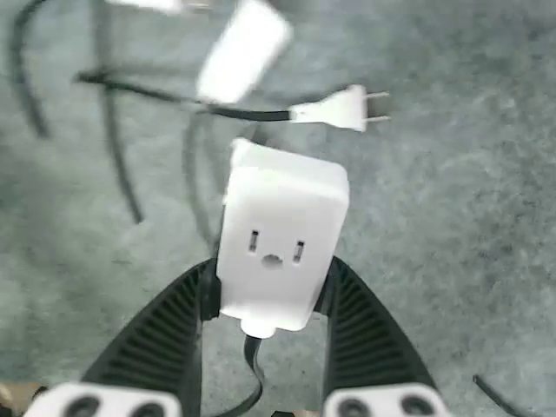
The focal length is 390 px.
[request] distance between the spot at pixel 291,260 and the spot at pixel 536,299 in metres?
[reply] A string stretched from the spot at pixel 291,260 to the spot at pixel 536,299 would measure 0.215 meters.
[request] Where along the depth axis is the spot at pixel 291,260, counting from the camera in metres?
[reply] Judging by eye, the spot at pixel 291,260 is 0.114 meters from the camera.
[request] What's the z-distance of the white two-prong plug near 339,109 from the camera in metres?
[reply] The white two-prong plug near 339,109 is at a depth of 0.212 meters.
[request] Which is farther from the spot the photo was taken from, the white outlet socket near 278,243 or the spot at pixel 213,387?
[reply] Given the white outlet socket near 278,243 and the spot at pixel 213,387, the farther one from the lens is the spot at pixel 213,387.
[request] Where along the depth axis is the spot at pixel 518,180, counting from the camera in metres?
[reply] The distance between the camera and the spot at pixel 518,180 comes out to 0.231 meters.
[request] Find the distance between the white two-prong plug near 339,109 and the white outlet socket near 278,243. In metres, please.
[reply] The distance of the white two-prong plug near 339,109 from the white outlet socket near 278,243 is about 0.123 meters.
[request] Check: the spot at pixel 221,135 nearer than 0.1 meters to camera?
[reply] no
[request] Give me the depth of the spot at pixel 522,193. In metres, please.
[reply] The scene depth at the spot at pixel 522,193 is 0.233 meters.
